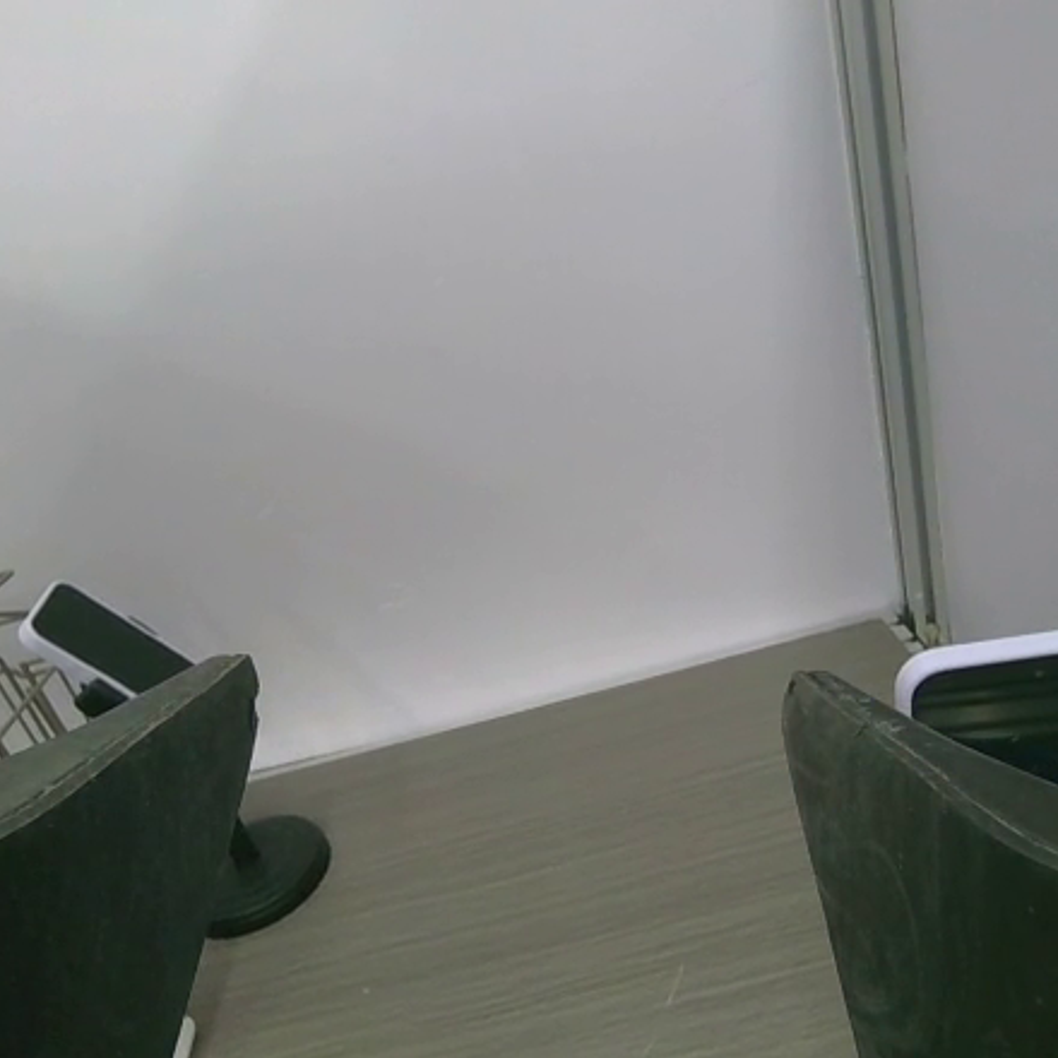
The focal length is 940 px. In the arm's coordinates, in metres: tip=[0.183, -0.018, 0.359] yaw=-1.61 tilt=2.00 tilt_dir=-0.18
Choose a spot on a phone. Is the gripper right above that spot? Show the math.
Phone: pixel (1039, 703)
Spot straight below the gripper: below the picture
Error right in the picture ≈ 0.140 m
Error up in the picture ≈ 0.138 m
Picture right, in the arm's axes = (cos(yaw), sin(yaw)) = (cos(-1.61), sin(-1.61)) = (-0.039, -0.999)
Picture up, in the arm's axes = (-sin(yaw), cos(yaw)) = (0.999, -0.039)
Move = error right · picture right + error up · picture up = 0.140 · (-0.039, -0.999) + 0.138 · (0.999, -0.039) = (0.132, -0.145) m
New position = tip + move = (0.183, -0.018) + (0.132, -0.145) = (0.315, -0.163) m
Distance to move = √(0.132² + (-0.145)²) = 0.196 m
Lined up (within 0.02 m)? 0.196 ≥ 0.02, so no
